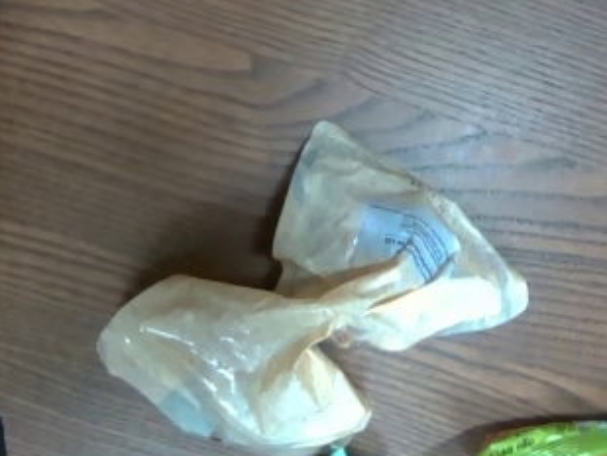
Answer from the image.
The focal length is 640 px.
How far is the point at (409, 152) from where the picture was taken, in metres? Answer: Close to 0.347 m.
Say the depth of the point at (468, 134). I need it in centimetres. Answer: It's about 34.6 cm away.
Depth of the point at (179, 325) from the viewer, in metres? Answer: Looks like 0.312 m.
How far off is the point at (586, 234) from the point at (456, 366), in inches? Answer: About 4.1 in apart.
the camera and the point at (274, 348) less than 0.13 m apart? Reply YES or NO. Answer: NO.
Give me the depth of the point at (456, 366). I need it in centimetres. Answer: It's 36.1 cm away.
